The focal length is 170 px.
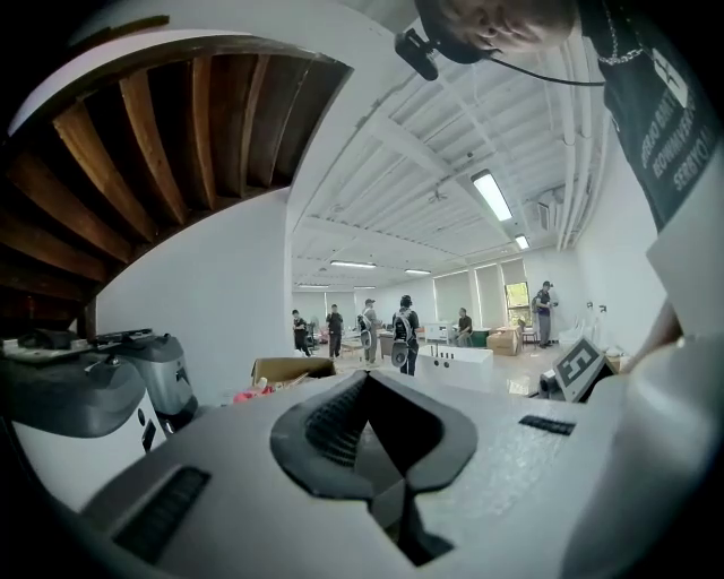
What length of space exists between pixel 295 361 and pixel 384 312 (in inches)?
190.79

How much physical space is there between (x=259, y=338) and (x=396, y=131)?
6.569 ft

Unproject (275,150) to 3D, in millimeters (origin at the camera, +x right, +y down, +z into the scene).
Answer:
(-656, -1022, 991)

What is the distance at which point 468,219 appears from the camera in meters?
2.615

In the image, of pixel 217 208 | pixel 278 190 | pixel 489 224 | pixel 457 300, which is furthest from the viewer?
pixel 457 300

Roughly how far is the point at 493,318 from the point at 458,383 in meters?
3.390

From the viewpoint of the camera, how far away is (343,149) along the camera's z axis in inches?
41.62

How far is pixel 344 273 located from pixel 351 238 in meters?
1.888

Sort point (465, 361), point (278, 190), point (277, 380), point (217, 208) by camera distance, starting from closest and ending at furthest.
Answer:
point (277, 380)
point (217, 208)
point (278, 190)
point (465, 361)

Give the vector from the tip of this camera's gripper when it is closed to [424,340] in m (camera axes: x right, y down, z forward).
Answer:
(2.267, 1.930, 5.903)

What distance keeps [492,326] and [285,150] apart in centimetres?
630.5

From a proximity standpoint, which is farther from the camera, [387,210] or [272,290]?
[387,210]

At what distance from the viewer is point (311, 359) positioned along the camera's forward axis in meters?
1.148

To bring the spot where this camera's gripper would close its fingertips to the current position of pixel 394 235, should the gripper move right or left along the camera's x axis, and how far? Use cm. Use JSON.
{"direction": "right", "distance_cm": 60.7}

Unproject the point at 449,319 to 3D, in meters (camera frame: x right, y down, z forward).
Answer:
(2.933, 1.084, 5.427)

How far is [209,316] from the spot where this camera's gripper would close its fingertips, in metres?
1.570

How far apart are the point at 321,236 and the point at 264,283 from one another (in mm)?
1896

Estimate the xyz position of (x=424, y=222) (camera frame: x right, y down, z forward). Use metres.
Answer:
(1.061, -1.140, 2.771)

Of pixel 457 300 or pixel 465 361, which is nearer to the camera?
pixel 465 361

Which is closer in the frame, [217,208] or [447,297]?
[217,208]

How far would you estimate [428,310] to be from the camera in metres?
5.537

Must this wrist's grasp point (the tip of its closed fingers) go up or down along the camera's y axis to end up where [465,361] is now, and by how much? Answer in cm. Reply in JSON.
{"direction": "down", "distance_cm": 110.6}

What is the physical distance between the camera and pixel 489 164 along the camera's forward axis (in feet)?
4.321

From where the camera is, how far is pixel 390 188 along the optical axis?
1.895m

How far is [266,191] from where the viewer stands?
137.2cm

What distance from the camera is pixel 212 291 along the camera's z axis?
1.111 m

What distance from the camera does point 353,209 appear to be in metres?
2.330
